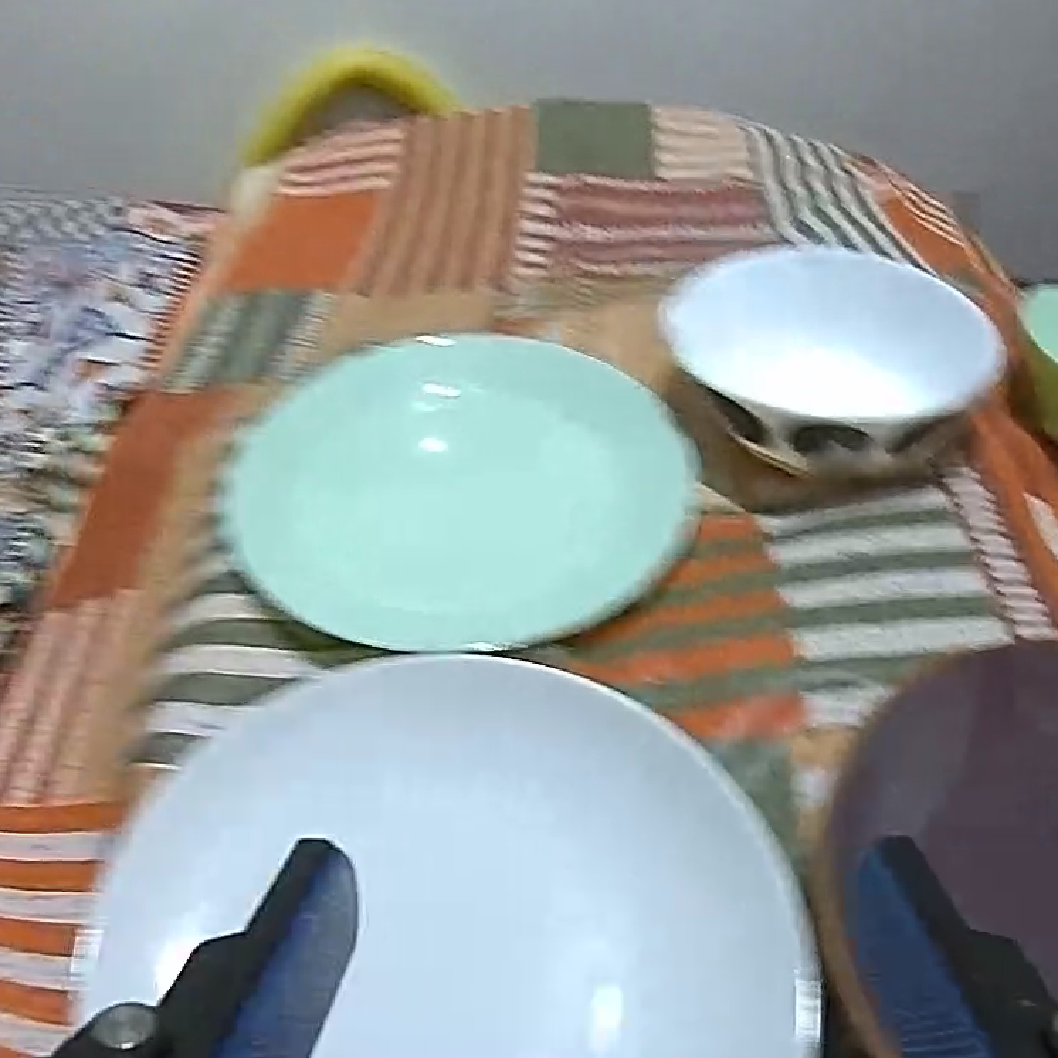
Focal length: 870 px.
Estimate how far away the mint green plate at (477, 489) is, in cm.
34.0
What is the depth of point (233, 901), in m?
0.22
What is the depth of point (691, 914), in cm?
22.0
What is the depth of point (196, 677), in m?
0.28
